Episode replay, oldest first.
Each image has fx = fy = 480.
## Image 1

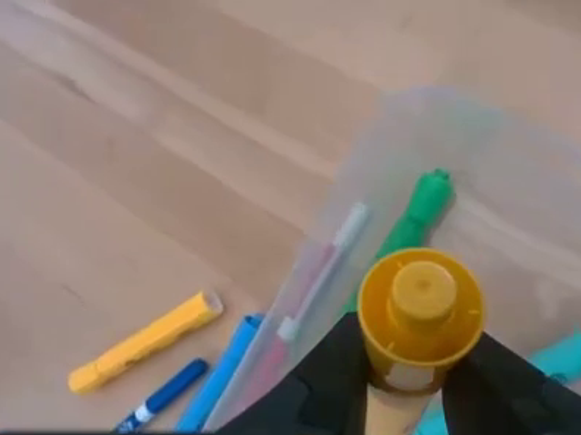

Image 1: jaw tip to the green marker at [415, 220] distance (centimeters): 14.6
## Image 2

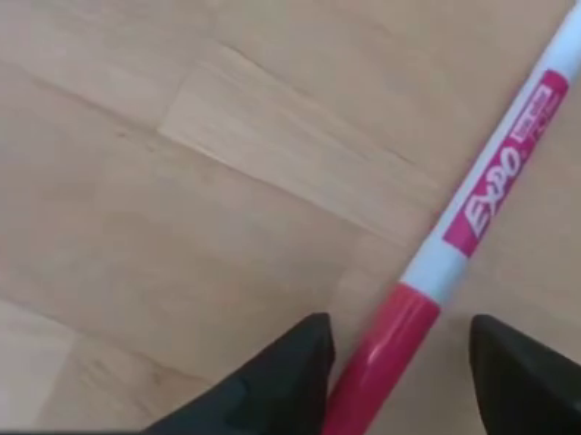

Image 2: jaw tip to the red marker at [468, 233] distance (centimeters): 2.9
